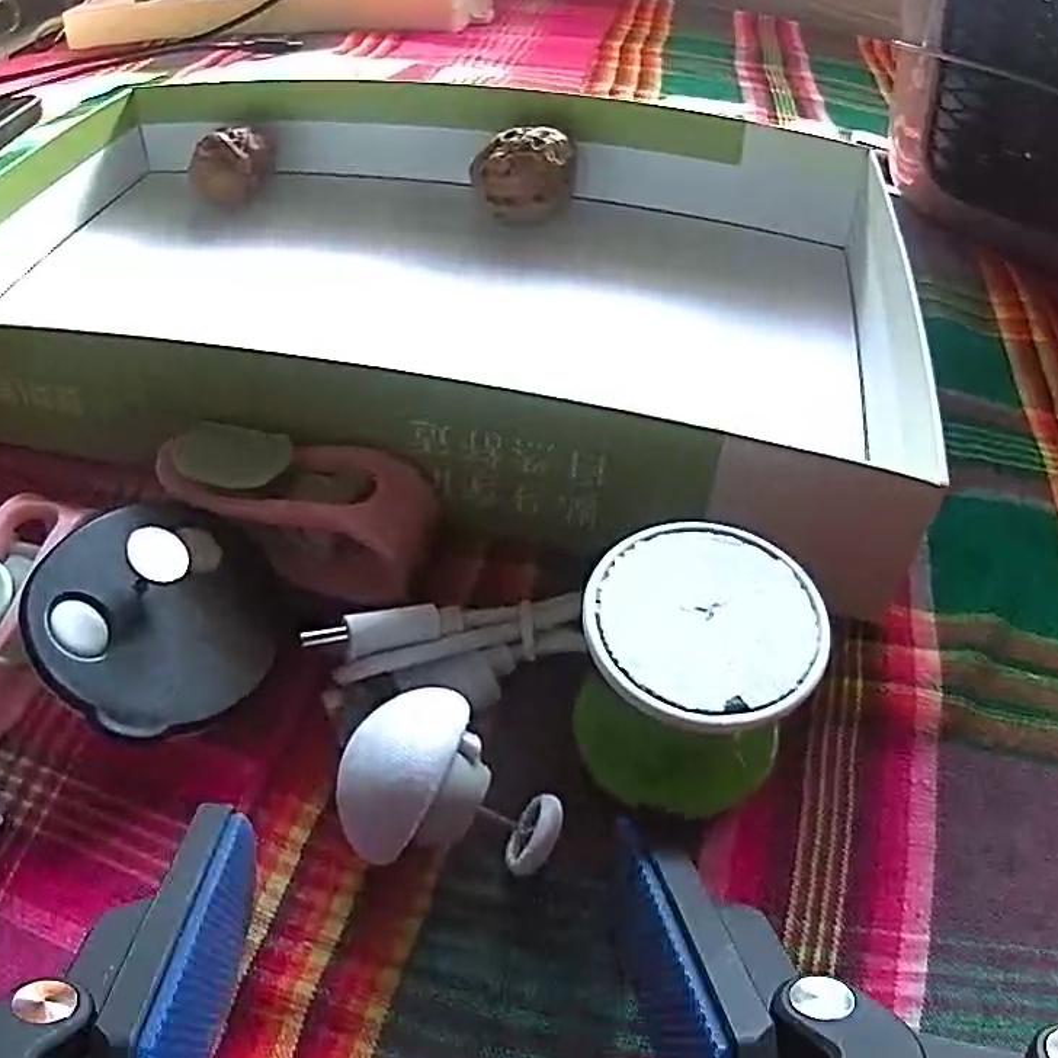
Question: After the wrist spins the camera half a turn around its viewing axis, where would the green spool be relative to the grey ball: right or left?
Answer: left

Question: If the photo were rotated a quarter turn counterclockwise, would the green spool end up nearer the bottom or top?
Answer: top

